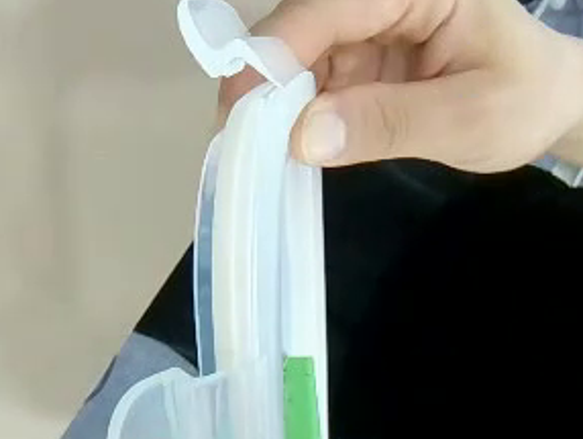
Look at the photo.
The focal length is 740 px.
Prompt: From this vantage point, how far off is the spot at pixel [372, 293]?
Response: 68.7 cm

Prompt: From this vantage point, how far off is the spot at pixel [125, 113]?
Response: 53.4 cm

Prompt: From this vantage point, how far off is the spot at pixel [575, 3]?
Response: 234.5 cm

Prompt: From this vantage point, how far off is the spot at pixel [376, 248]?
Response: 69.3 cm

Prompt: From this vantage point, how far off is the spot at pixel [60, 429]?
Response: 56.7 cm

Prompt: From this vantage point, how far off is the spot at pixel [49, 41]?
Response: 48.3 cm

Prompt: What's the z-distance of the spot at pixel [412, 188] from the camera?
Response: 70.3 cm

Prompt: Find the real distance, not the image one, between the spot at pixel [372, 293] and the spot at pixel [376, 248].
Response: 4.2 cm

